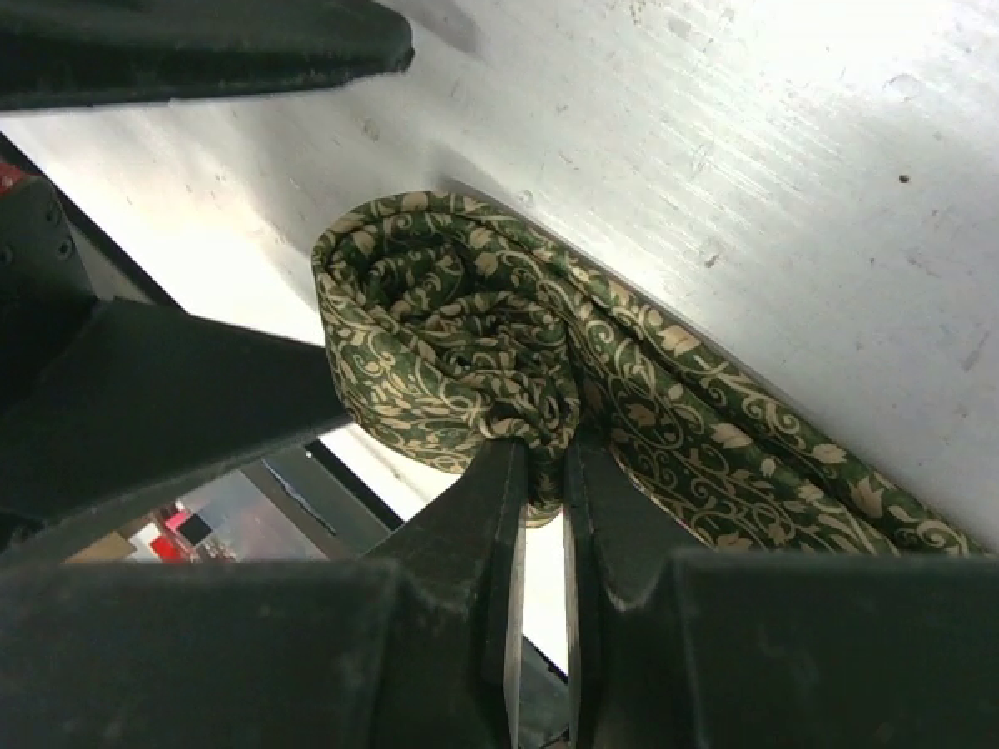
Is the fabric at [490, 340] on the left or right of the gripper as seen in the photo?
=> left
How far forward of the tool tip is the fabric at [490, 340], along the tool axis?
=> 1 cm
